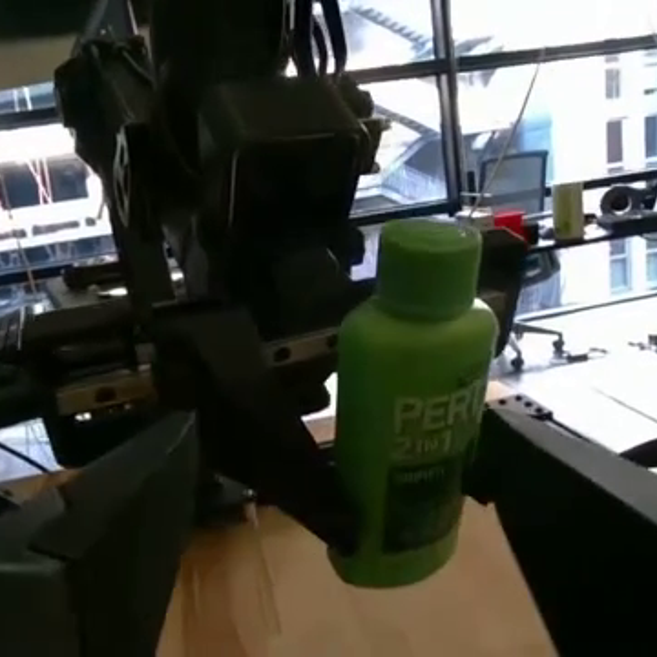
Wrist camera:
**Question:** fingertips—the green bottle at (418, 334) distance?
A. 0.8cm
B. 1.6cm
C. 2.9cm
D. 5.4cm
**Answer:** C. 2.9cm

